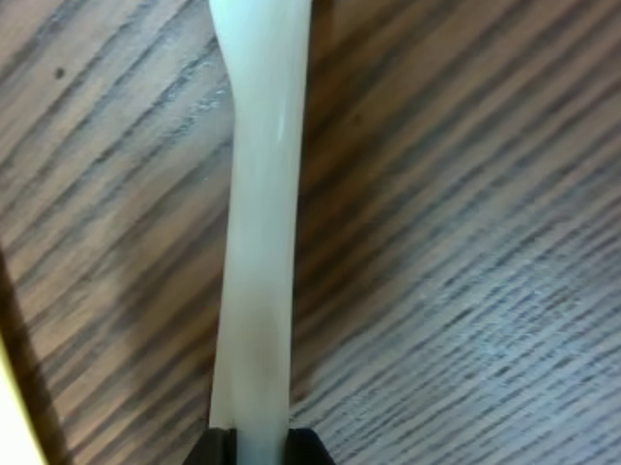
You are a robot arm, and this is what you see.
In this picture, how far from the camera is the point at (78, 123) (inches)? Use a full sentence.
The point at (78, 123) appears at a camera distance of 3.4 in.
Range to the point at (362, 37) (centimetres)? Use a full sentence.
The point at (362, 37) has a depth from the camera of 8.4 cm.
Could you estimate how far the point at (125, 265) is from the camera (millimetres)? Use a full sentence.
The depth of the point at (125, 265) is 95 mm.
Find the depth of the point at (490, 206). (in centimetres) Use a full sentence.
The estimated depth of the point at (490, 206) from the camera is 9.2 cm.
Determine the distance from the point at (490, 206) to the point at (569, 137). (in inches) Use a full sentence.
Measured point to point, the point at (490, 206) and the point at (569, 137) are 0.6 in apart.
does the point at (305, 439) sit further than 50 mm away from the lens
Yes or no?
yes
